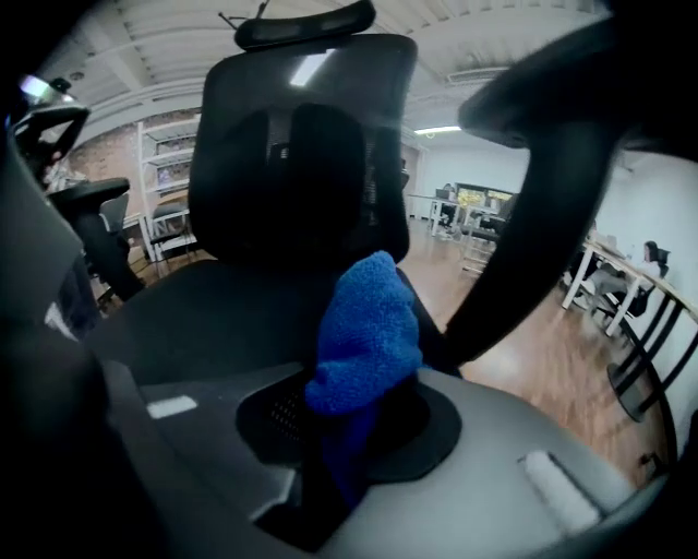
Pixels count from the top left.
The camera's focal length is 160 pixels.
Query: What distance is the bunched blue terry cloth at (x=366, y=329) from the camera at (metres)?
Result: The depth is 0.080 m.
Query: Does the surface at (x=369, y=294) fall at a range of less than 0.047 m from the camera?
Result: no
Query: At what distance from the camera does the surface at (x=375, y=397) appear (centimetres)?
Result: 7.0 cm, roughly.
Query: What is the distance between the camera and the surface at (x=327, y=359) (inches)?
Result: Estimated at 3.3 in.
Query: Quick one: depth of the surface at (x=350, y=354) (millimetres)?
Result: It's 79 mm away.
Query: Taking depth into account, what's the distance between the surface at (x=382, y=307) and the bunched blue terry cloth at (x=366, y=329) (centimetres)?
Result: Approximately 1.4 cm.
